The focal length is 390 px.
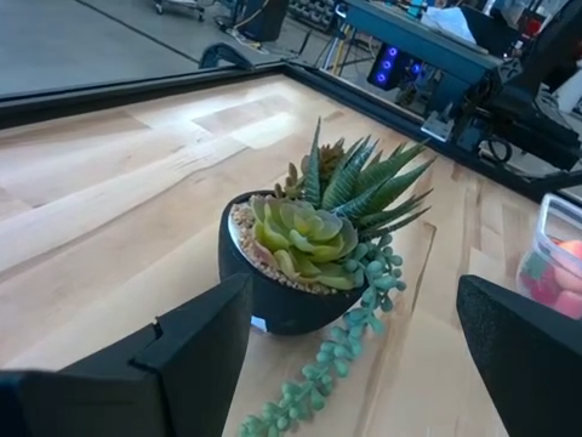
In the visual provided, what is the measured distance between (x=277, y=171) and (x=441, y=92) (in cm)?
59.4

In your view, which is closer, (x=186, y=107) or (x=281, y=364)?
(x=281, y=364)

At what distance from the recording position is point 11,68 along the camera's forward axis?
1998 mm

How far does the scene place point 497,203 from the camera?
1.795 ft

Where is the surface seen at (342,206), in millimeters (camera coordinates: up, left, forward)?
(7, -31, 234)

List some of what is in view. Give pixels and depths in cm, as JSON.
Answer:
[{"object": "succulent pot", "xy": [294, 273], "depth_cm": 20.2}]

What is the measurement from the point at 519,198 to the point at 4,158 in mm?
644

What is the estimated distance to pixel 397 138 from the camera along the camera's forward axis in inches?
24.92

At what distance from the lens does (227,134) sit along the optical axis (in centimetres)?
45.7

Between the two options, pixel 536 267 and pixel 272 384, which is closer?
pixel 272 384

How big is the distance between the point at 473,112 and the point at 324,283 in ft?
1.803

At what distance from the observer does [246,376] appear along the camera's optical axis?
22.2 cm

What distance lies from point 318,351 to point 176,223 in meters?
0.145

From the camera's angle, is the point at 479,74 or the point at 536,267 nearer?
the point at 536,267

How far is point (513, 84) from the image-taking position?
0.566 meters

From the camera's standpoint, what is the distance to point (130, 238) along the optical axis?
11.12 inches

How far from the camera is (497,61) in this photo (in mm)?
853

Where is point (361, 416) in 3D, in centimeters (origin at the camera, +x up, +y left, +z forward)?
(-11.5, -4.1, 22.3)
